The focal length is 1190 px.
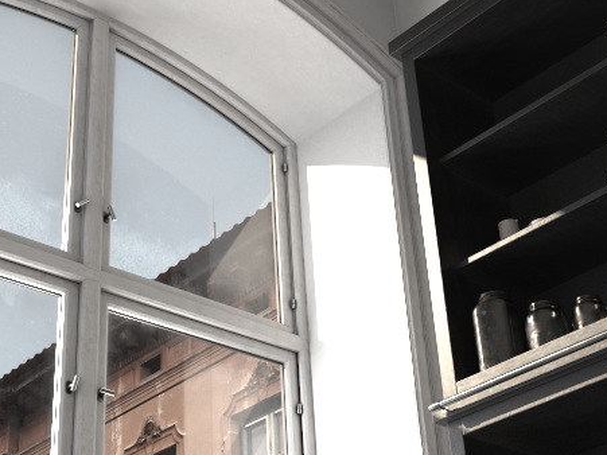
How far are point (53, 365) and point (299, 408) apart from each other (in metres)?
0.94

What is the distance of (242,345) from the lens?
157 inches

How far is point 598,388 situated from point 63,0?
7.33ft

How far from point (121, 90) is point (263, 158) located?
0.64m

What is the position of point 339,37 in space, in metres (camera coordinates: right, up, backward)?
(0.13, 0.68, -4.23)

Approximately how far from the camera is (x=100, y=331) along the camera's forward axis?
3.60 meters

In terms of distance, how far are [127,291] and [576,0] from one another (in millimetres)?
1628

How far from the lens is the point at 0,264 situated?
11.3ft

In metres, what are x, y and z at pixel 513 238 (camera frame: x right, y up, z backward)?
(0.58, -0.03, -3.31)

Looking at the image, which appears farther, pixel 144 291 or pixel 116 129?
pixel 116 129

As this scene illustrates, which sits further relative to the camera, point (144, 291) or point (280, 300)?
point (280, 300)

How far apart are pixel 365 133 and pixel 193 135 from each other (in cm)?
62

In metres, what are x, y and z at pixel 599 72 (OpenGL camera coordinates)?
(0.81, 0.42, -3.27)

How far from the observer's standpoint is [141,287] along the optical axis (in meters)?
3.75

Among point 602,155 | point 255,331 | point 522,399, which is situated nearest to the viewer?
point 522,399

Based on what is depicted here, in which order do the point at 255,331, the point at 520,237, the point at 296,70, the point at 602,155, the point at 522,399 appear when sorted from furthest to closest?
the point at 296,70 > the point at 255,331 > the point at 602,155 > the point at 520,237 > the point at 522,399

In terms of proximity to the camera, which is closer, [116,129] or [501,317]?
[501,317]

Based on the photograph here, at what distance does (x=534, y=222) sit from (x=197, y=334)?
1.16 meters

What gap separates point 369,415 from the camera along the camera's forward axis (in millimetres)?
3838

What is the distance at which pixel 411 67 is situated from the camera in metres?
3.78

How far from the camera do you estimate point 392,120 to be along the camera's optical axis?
167 inches

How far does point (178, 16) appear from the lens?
4.19 metres

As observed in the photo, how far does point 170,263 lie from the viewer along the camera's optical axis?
155 inches
